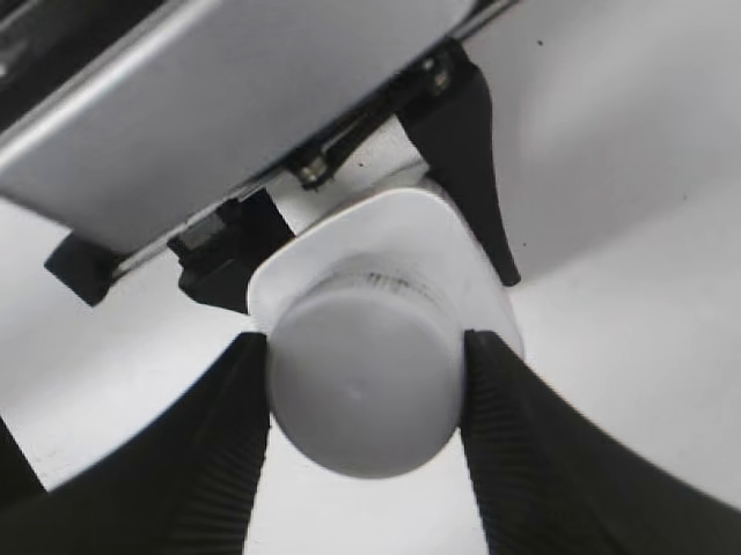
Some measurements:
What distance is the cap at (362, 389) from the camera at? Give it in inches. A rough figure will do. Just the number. 4
